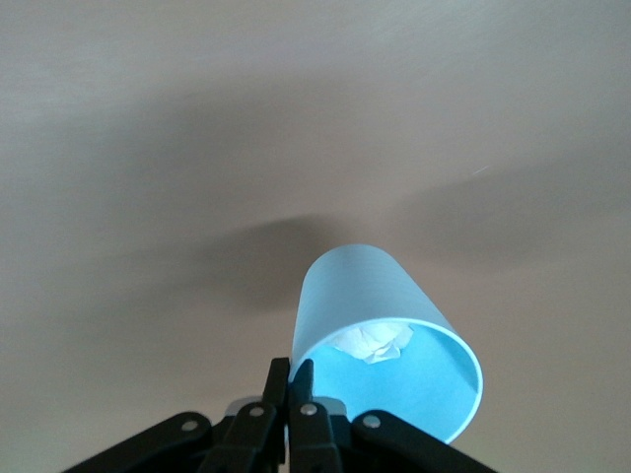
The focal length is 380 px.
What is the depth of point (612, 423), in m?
0.390
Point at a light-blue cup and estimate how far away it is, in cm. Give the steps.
Location: (356, 286)
Edge pixels: (297, 317), (477, 361)
Apparent size = sqrt((477 - 297)**2 + (361 - 317)**2) = 185 px
Physical size ~ 7.7 cm
Distance from the camera = focal length * physical size / apparent size = 380 * 7.7 / 185 = 15.8 cm
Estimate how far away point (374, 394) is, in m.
0.192
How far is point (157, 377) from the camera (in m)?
0.367
